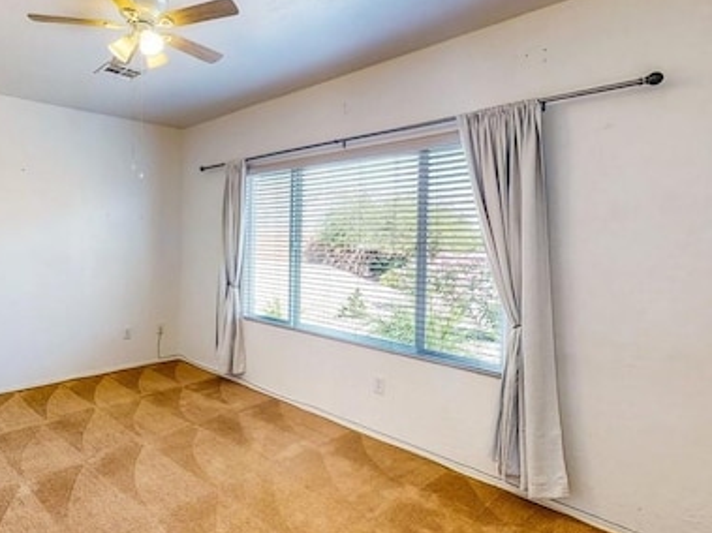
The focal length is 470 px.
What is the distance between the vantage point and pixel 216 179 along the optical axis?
15.0 feet

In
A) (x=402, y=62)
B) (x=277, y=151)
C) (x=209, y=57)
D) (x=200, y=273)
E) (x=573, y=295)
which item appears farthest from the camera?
(x=200, y=273)

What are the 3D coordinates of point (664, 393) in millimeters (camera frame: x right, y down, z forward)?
(1359, 571, 2527)

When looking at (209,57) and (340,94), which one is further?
(340,94)

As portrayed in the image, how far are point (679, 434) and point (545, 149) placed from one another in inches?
57.7

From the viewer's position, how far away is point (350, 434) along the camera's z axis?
137 inches

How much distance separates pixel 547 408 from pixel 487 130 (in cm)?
151

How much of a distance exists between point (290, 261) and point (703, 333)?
8.67 ft

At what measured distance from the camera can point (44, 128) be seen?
3.74 m

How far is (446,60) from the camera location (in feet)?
9.94

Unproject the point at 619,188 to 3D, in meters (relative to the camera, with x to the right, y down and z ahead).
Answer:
(1.23, -0.39, 2.57)

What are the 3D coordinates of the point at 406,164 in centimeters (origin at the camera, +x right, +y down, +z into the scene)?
(31, -70, 328)

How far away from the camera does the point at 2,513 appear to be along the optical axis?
6.98ft

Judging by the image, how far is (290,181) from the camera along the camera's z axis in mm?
4000

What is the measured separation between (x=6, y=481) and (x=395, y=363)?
8.17 feet

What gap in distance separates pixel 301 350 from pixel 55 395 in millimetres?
2173

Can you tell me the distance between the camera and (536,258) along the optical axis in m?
2.67

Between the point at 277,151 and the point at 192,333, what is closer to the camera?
the point at 277,151

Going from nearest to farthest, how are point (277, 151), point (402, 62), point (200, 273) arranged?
point (402, 62) → point (277, 151) → point (200, 273)

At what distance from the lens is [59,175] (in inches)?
153

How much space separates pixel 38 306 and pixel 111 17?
2.77m

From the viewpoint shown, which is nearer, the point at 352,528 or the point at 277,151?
the point at 352,528

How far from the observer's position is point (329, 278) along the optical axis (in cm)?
377
